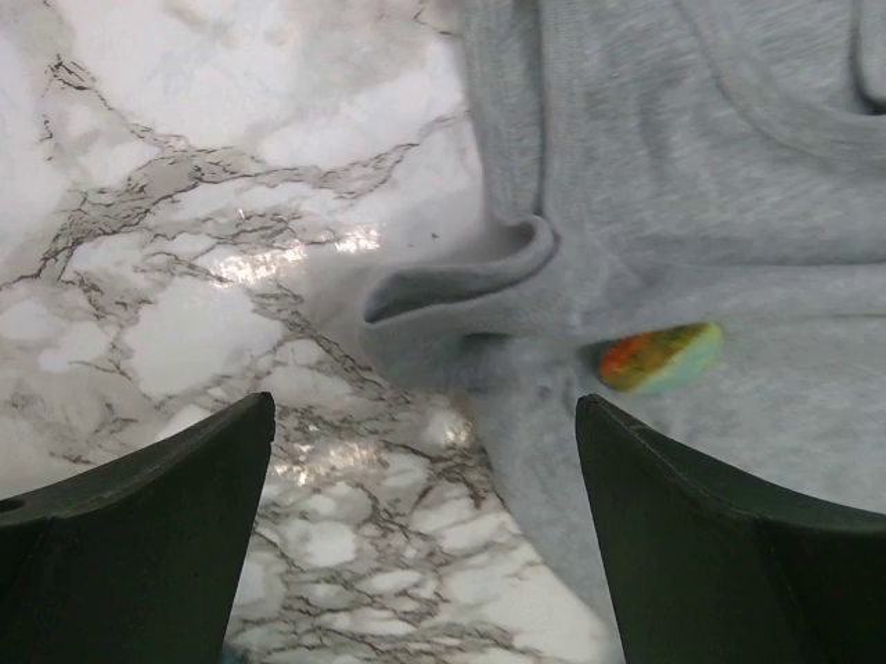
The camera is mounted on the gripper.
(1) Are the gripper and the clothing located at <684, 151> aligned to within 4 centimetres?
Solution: No.
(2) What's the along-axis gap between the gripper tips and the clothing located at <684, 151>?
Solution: That'd be 9.6 centimetres.
